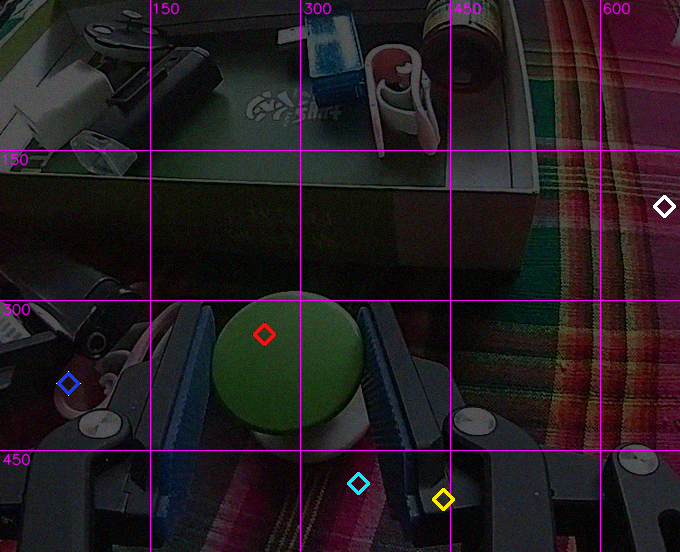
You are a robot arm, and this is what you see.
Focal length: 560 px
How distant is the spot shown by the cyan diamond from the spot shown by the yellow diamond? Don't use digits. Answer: six centimetres
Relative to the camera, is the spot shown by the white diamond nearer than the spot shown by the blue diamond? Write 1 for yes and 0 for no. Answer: 0
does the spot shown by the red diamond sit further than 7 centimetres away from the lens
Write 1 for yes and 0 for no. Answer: 1
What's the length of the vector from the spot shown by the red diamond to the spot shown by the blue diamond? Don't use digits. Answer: six centimetres
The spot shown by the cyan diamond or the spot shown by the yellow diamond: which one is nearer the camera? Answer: the spot shown by the yellow diamond
